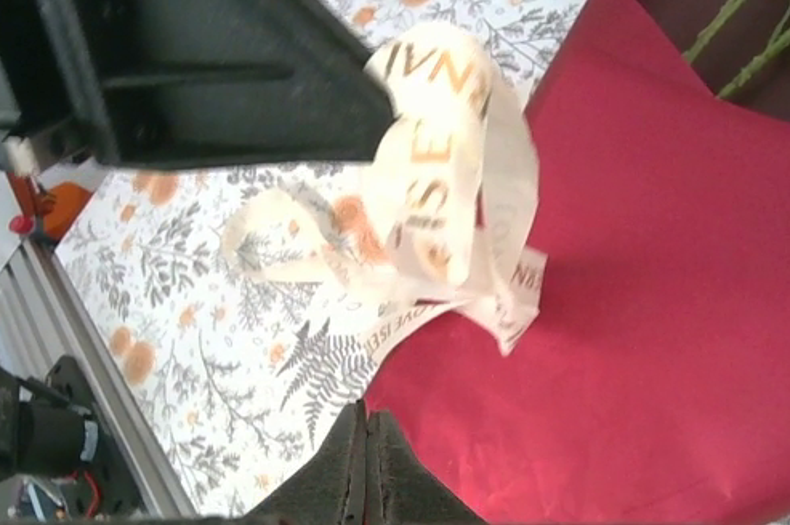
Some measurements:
Prompt: The cream ribbon at x=457, y=151 closer than 3 cm to the fingertips?
Response: no

Prompt: Please estimate the fingertips' distance from the red paper at x=696, y=381. (Unit: cm)
Response: 20.8 cm

